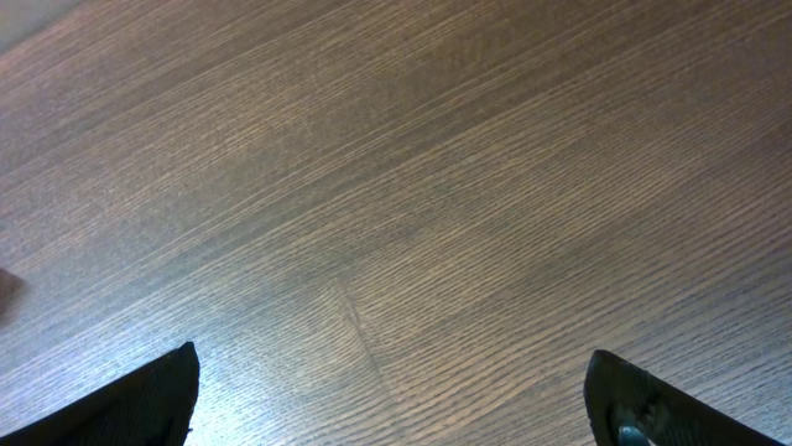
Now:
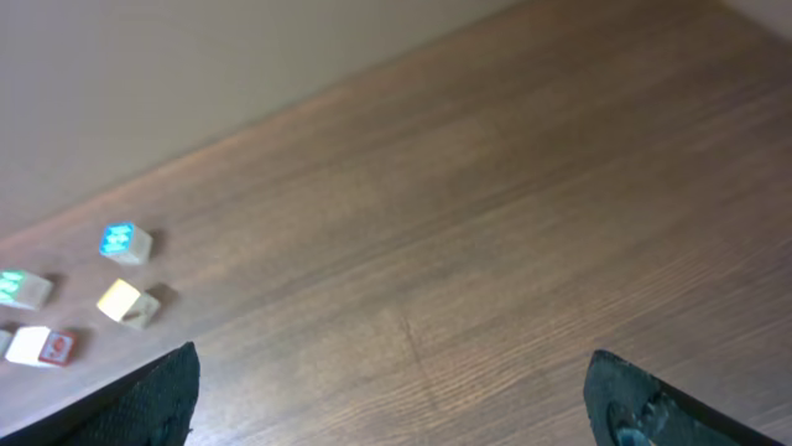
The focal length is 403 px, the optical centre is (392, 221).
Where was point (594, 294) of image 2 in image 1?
[637, 255]
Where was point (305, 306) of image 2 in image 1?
[205, 292]
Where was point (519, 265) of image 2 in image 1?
[522, 214]
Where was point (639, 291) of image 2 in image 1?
[706, 248]
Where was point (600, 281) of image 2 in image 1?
[647, 235]
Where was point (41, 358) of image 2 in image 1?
out of view
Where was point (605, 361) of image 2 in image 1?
on the gripper
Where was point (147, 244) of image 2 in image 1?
out of view
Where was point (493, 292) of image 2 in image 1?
[483, 259]
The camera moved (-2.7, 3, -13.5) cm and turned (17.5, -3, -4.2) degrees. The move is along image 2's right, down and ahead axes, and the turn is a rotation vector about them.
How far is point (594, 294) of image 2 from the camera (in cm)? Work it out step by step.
Match in image 1: (637, 255)
Lens distortion: small
With the camera's turn undone = (637, 255) rotated by (-17.5, 3, 4.2) degrees = (682, 412)
Disparity in y = 412 − 294 = 118 px
Pixels from centre = 412 − 221 = 191 px
Depth = (focal length × move down − pixels from centre × move ahead) ÷ disparity = (403 × 3 − 191 × (-13.5)) ÷ 118 = (1209 − (-2578.5)) ÷ 118 = 3787.5 ÷ 118 = 32.1 cm
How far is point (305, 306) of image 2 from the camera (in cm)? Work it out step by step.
Match in image 1: (205, 292)
Lens distortion: small
With the camera's turn undone = (205, 292) rotated by (-17.5, 3, 4.2) degrees = (203, 412)
Disparity in y = 412 − 306 = 106 px
Pixels from centre = 412 − 221 = 191 px
Depth = (focal length × move down − pixels from centre × move ahead) ÷ disparity = (403 × 3 − 191 × (-13.5)) ÷ 106 = (1209 − (-2578.5)) ÷ 106 = 3787.5 ÷ 106 = 35.7 cm
